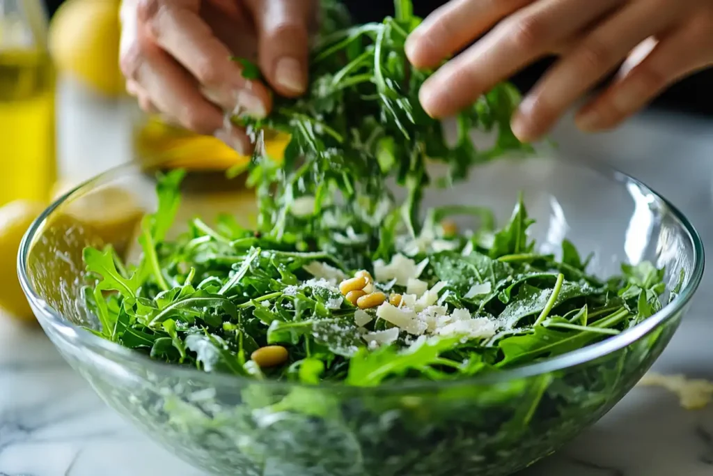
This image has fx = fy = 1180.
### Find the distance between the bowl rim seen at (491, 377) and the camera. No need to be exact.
16 in

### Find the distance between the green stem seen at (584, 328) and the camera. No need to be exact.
18 in

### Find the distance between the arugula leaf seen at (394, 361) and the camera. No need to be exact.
17 in

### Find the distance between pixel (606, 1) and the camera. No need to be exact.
21 in

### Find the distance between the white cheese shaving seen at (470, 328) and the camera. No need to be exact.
18 in

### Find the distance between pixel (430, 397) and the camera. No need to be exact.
16 in

